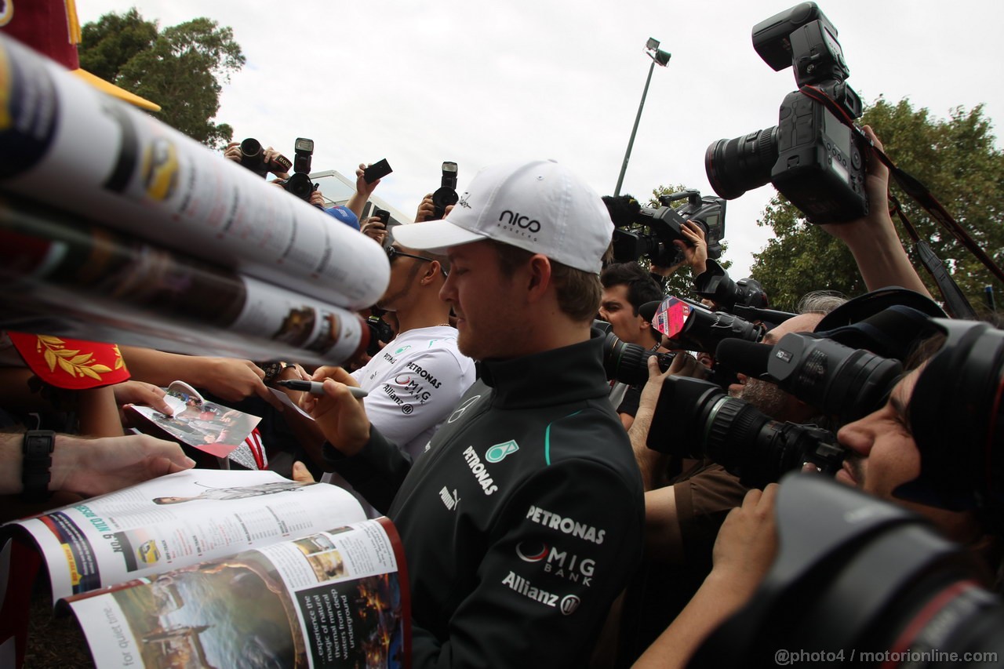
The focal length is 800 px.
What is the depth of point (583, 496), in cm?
79.0
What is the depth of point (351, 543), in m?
0.684
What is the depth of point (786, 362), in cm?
91.3
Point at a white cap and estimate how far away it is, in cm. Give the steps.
Location: (524, 215)
Opposite edges: (400, 225), (609, 215)
Apparent size = sqrt((609 - 400)**2 + (225 - 215)**2) = 209 px
Physical size ~ 26.0 cm
Distance = focal length * physical size / apparent size = 800 * 26.0 / 209 = 99.5 cm
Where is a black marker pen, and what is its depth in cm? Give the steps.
Location: (316, 387)
Opposite edges: (275, 382), (368, 394)
Apparent size = sqrt((368 - 275)**2 + (394 - 382)**2) = 94 px
Physical size ~ 11.9 cm
Distance = focal length * physical size / apparent size = 800 * 11.9 / 94 = 101.3 cm
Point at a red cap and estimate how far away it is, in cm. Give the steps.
Location: (71, 361)
Opposite edges: (14, 347), (129, 374)
Apparent size = sqrt((129 - 14)**2 + (374 - 347)**2) = 118 px
Physical size ~ 13.8 cm
Distance = focal length * physical size / apparent size = 800 * 13.8 / 118 = 93.6 cm
